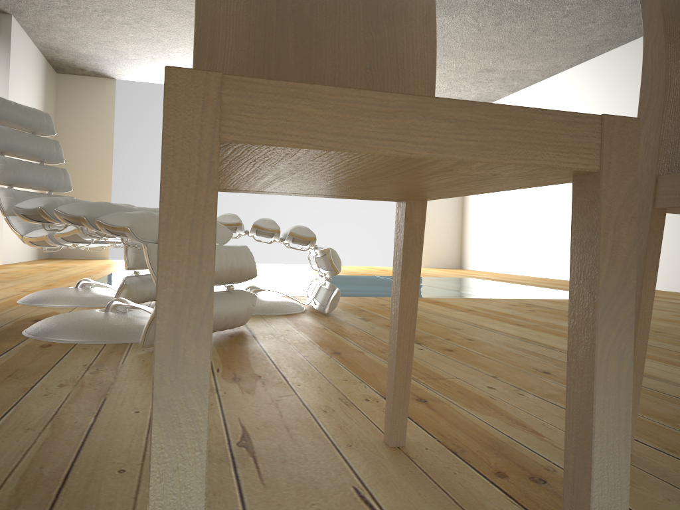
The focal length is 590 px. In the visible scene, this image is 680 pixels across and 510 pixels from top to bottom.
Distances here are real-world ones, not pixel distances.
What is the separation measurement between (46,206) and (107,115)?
677 centimetres

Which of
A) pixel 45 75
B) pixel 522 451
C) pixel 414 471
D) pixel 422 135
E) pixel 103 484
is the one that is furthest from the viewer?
pixel 45 75

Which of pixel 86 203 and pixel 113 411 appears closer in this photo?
pixel 113 411

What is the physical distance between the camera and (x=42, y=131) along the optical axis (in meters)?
3.08

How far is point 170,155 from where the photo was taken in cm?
41

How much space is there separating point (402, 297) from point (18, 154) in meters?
2.60

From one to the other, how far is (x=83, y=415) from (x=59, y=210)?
878 millimetres

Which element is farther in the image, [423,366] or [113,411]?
[423,366]

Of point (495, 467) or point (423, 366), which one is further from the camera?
point (423, 366)

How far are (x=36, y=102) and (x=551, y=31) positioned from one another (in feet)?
18.6

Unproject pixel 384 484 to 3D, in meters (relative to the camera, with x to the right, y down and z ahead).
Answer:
(0.06, 0.33, 0.78)

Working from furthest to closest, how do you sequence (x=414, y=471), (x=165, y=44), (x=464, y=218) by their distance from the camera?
(x=464, y=218), (x=165, y=44), (x=414, y=471)

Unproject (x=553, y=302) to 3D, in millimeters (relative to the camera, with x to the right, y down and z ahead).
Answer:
(1344, 410, 3706)

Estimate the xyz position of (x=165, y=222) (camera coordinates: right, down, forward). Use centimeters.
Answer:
(-12, -1, 41)

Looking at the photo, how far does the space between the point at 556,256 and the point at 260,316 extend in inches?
208

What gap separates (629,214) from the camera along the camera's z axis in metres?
0.52

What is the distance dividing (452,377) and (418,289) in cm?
62

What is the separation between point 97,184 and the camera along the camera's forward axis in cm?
792

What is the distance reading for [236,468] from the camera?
0.82 m

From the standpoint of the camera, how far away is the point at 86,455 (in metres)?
0.85

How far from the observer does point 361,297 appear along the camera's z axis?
3.59m

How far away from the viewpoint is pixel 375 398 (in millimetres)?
1220

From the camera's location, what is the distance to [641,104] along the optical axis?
91 centimetres
